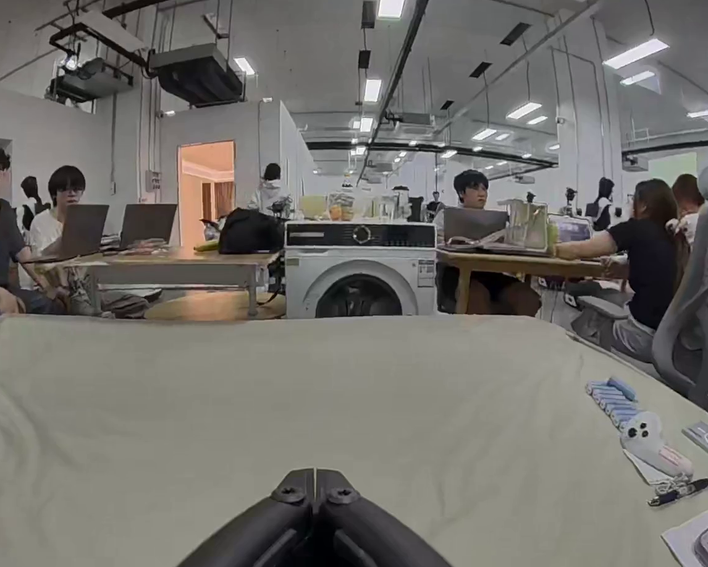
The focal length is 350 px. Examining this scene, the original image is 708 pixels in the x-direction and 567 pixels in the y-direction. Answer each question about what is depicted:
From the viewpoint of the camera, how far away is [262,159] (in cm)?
595.2

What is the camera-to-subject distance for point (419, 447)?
41.1 cm

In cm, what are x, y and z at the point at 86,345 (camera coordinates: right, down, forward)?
(-66.5, 14.3, 69.3)

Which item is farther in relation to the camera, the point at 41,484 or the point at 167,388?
the point at 167,388

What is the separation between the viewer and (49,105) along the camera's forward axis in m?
3.586

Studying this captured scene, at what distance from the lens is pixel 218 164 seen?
242.65 inches

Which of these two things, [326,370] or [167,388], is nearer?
[167,388]

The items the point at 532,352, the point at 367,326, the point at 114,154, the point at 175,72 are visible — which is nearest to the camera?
the point at 532,352

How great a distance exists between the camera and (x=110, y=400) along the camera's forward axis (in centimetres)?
46.0

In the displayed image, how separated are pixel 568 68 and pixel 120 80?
7.738 m

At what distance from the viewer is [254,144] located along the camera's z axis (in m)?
5.880

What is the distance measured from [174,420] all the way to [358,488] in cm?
28.5

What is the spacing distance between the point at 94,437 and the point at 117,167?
637.3cm

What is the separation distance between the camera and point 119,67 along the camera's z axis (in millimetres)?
4295

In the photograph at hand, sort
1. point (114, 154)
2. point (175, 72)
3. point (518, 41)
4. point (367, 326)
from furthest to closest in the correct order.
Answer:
point (518, 41) > point (114, 154) > point (175, 72) > point (367, 326)

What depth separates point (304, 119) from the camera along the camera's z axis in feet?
23.857

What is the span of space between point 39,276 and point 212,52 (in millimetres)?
4450

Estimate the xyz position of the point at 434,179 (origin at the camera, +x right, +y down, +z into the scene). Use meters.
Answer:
(1.815, -2.331, 7.562)

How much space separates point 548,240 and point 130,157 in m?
6.252

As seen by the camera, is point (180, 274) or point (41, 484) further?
point (180, 274)

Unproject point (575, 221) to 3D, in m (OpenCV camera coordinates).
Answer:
(1.225, -0.362, 1.700)

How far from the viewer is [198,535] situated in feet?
0.803

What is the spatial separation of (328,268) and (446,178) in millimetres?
6987
